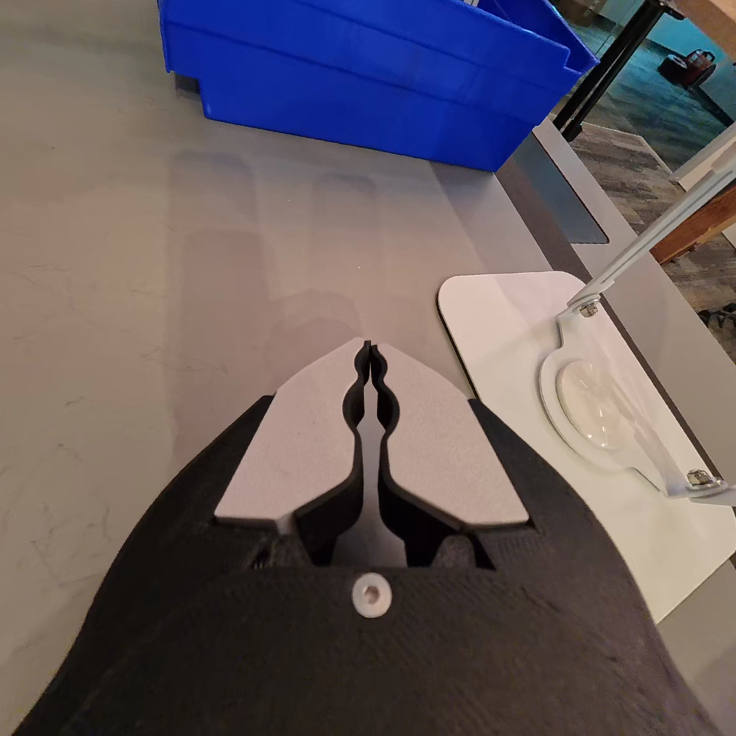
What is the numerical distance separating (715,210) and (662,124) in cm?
283.4

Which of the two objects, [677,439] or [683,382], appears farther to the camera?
[683,382]

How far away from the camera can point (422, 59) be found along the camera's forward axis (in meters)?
0.216

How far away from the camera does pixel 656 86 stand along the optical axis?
4.170 meters

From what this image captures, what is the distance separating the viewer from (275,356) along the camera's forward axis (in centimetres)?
17.1

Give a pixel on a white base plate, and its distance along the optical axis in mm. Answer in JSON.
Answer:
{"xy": [511, 332], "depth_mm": 233}

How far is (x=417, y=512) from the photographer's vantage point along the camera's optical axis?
0.069 m

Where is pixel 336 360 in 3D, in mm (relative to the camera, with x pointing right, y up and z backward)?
(-11, 3, -112)

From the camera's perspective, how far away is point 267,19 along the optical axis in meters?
0.182

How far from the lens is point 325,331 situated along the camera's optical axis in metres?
0.187

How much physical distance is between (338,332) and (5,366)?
140 mm

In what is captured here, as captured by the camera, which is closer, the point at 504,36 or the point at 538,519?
the point at 538,519

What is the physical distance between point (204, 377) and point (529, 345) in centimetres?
20.7

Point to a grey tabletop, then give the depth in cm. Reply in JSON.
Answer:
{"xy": [105, 268], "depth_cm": 16.1}

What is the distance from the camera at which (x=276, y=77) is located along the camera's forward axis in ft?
0.688

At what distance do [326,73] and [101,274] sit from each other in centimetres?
18.6

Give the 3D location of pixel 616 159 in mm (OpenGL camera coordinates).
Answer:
(2056, 1732, -2698)

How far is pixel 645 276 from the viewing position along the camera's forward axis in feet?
1.131

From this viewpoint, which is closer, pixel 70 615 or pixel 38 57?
pixel 70 615
